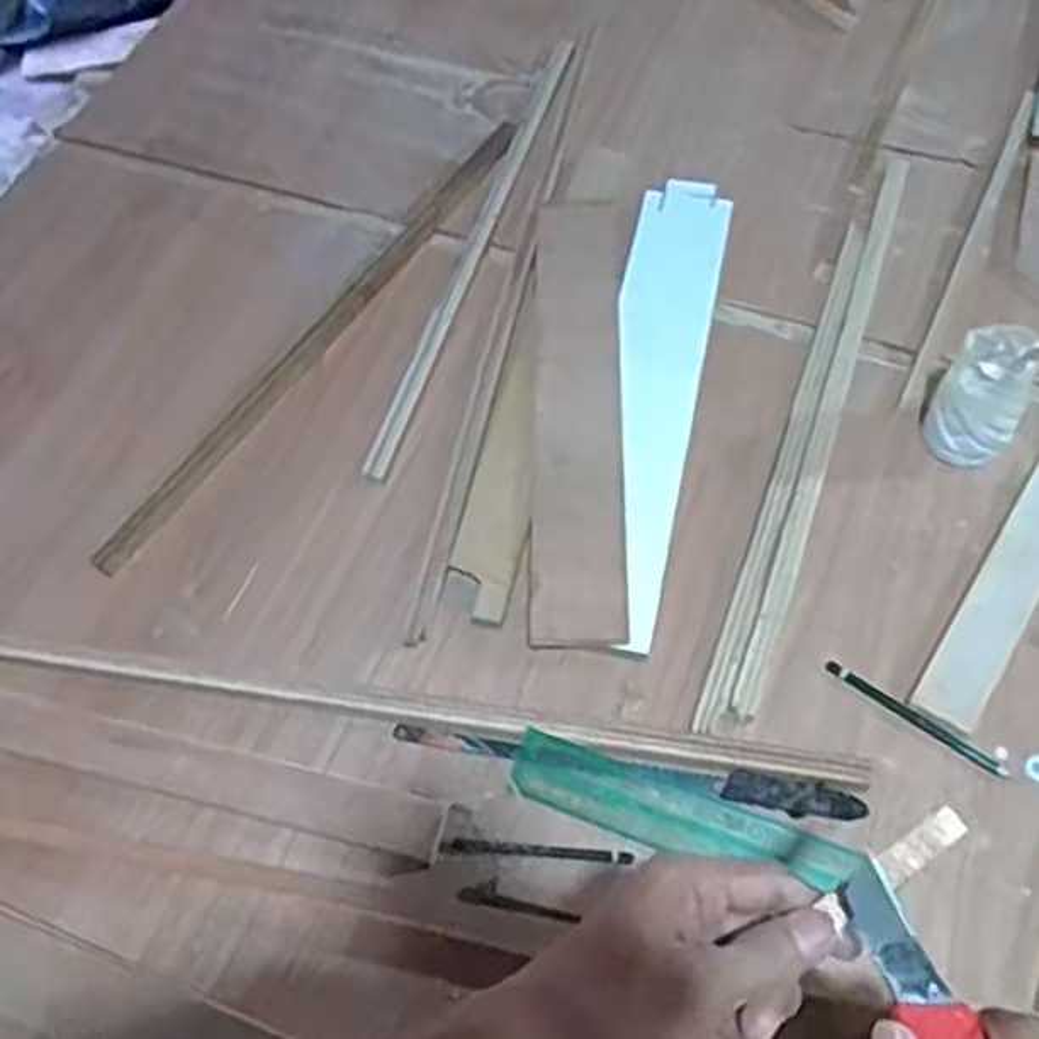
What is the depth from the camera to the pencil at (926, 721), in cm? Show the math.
Edges: (824, 664), (1008, 775)
True size across the line of sight ≈ 14.6 cm
Apparent size = √((1008 - 824)² + (775 - 664)²) = 215 px
Focal length ≈ 1070 px
Depth = focal length · true size / apparent size = 1070 · 14.6 / 215 = 72.7 cm
